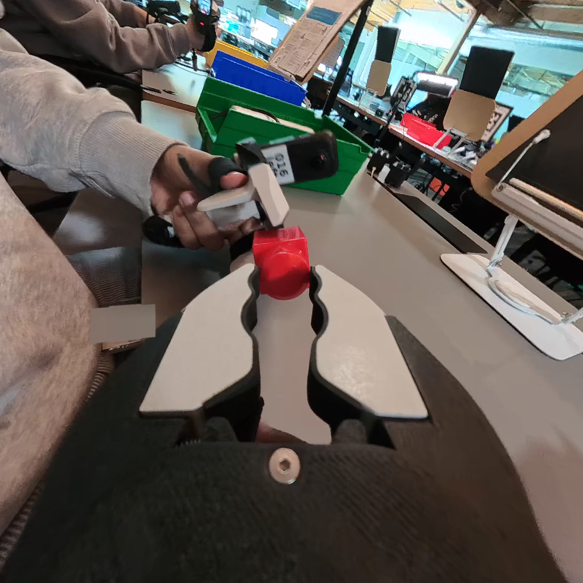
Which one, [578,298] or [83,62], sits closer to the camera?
[83,62]

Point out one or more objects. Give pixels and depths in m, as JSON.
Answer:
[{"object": "red block", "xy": [282, 268], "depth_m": 0.137}, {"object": "white stand", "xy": [517, 319], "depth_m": 0.409}, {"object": "green bin", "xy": [277, 128], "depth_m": 0.402}, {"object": "grey table", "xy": [397, 257], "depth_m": 0.434}]

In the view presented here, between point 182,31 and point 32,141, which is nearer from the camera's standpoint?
point 32,141

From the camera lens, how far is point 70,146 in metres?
0.242

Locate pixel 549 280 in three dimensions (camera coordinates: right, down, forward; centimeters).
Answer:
(198.5, -8.9, 208.5)

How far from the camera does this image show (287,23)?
4698mm

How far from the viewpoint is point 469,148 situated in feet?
6.517

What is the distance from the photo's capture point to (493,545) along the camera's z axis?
0.044 metres

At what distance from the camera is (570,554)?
0.194 meters

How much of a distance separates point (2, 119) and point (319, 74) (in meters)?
4.889

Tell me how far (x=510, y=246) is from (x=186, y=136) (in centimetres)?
226.1

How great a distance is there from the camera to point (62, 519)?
0.154 ft

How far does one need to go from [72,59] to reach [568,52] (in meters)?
7.823

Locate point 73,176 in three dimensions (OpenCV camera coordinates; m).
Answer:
(-0.227, -0.120, 0.266)

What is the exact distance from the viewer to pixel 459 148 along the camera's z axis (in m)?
2.056

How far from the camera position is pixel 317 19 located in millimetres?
1061
